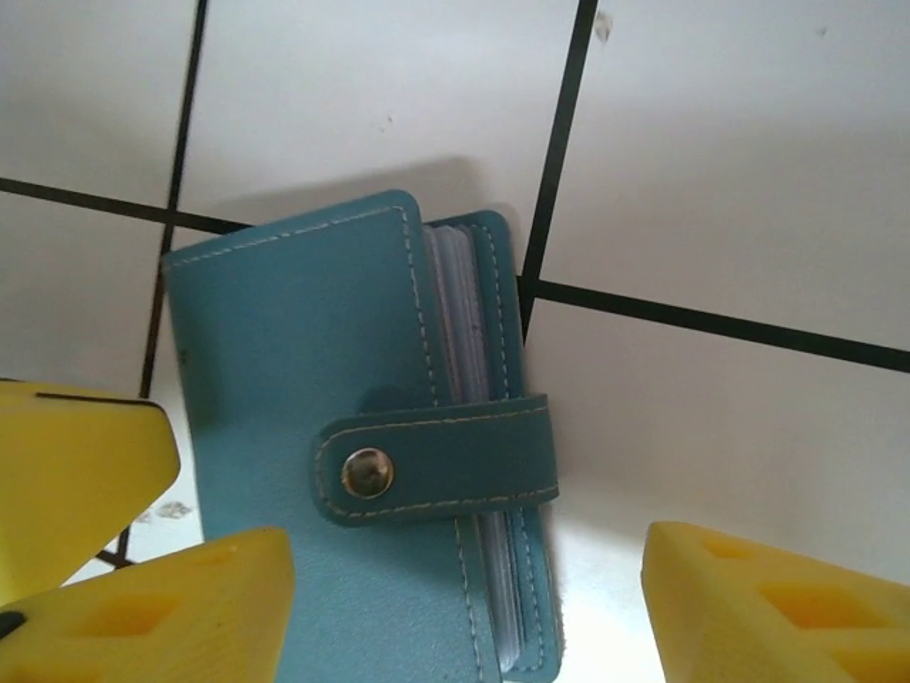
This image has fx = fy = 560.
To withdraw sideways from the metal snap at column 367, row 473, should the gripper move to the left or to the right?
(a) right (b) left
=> (a)
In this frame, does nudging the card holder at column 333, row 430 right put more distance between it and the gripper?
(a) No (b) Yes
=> (a)
